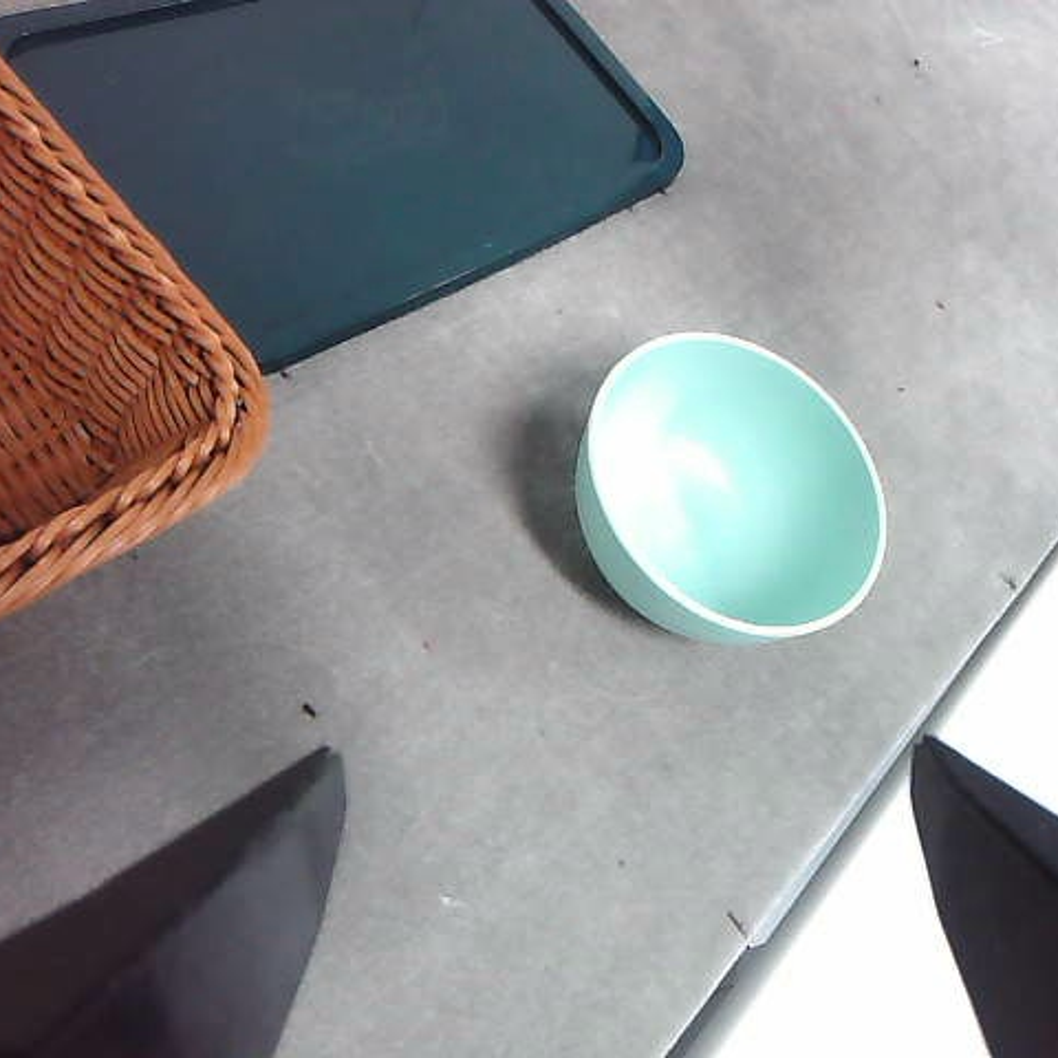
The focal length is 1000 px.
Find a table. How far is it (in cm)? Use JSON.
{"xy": [463, 706], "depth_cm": 33.7}
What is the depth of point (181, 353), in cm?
28.5
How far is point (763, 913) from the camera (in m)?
0.352
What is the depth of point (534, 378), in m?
0.407
